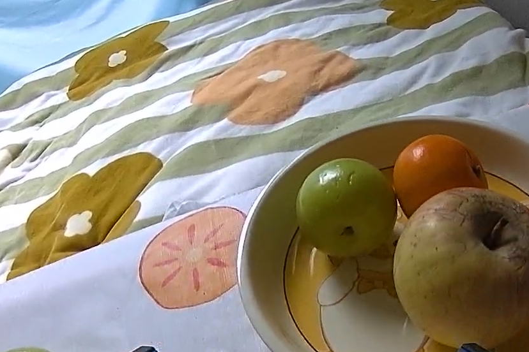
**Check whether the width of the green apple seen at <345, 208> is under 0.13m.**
yes

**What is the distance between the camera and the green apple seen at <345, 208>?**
~0.244m

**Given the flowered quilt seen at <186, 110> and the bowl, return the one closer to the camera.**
the bowl

